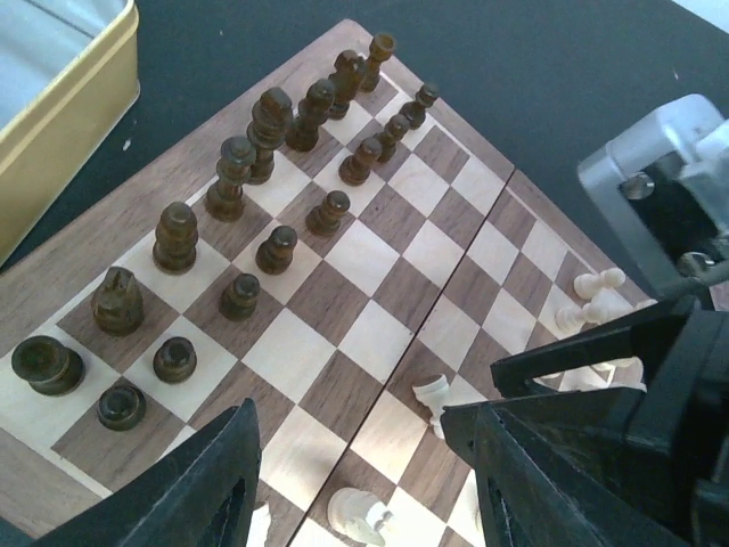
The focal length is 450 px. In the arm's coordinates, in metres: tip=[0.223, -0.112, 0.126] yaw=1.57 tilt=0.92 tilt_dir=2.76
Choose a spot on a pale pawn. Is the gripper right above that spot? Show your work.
Pale pawn: pixel (588, 284)
Where the gripper would land: (264, 441)
Gap right in the picture ≈ 0.187 m
Gap up in the picture ≈ 0.093 m
Picture right, in the arm's axes = (cos(yaw), sin(yaw)) = (cos(1.57), sin(1.57)) = (0.001, 1.000)
Picture up, in the arm's axes = (-sin(yaw), cos(yaw)) = (-1.000, 0.001)
Move = gap right × picture right + gap up × picture up = 0.187 × (0.001, 1.000) + 0.093 × (-1.000, 0.001) = (-0.093, 0.187) m
Target = tip + move = (0.223, -0.112) + (-0.093, 0.187) = (0.130, 0.075) m
Length of the move = √((-0.093)² + 0.187²) = 0.209 m
Lined up (within 0.02 m)? 0.209 ≥ 0.02, so no
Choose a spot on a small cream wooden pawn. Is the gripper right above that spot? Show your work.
Small cream wooden pawn: pixel (434, 392)
Where the gripper would land: (264, 441)
Gap right in the picture ≈ 0.073 m
Gap up in the picture ≈ 0.022 m
Picture right, in the arm's axes = (cos(yaw), sin(yaw)) = (cos(1.57), sin(1.57)) = (0.001, 1.000)
Picture up, in the arm's axes = (-sin(yaw), cos(yaw)) = (-1.000, 0.001)
Move = gap right × picture right + gap up × picture up = 0.073 × (0.001, 1.000) + 0.022 × (-1.000, 0.001) = (-0.022, 0.073) m
Target = tip + move = (0.223, -0.112) + (-0.022, 0.073) = (0.201, -0.039) m
Length of the move = √((-0.022)² + 0.073²) = 0.076 m
Lined up (within 0.02 m)? 0.076 ≥ 0.02, so no
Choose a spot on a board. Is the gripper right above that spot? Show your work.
Board: pixel (444, 274)
Where the gripper would land: (264, 441)
Gap right in the picture ≈ 0.089 m
Gap up in the picture ≈ 0.086 m
Picture right, in the arm's axes = (cos(yaw), sin(yaw)) = (cos(1.57), sin(1.57)) = (0.001, 1.000)
Picture up, in the arm's axes = (-sin(yaw), cos(yaw)) = (-1.000, 0.001)
Move = gap right × picture right + gap up × picture up = 0.089 × (0.001, 1.000) + 0.086 × (-1.000, 0.001) = (-0.086, 0.089) m
Target = tip + move = (0.223, -0.112) + (-0.086, 0.089) = (0.137, -0.023) m
Length of the move = √((-0.086)² + 0.089²) = 0.124 m
Lined up (within 0.02 m)? 0.124 ≥ 0.02, so no
